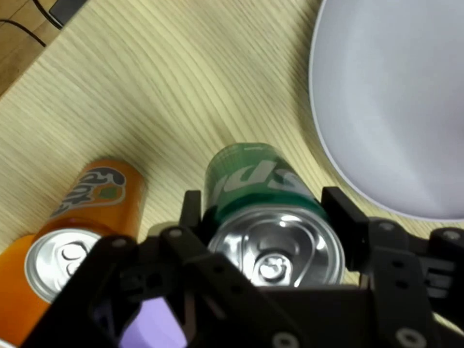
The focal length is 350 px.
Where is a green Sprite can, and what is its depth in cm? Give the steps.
Position in the image: (276, 239)
Endpoints: (209, 218), (324, 211)
Size in the image = sqrt((324 - 209)^2 + (218 - 211)^2) = 115 px
Real size: about 4.5 cm
Depth = focal length * real size / size in the image = 350 * 4.5 / 115 = 13.7 cm
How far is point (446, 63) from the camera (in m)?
0.255
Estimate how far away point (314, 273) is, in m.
0.139
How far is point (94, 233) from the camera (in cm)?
18.7
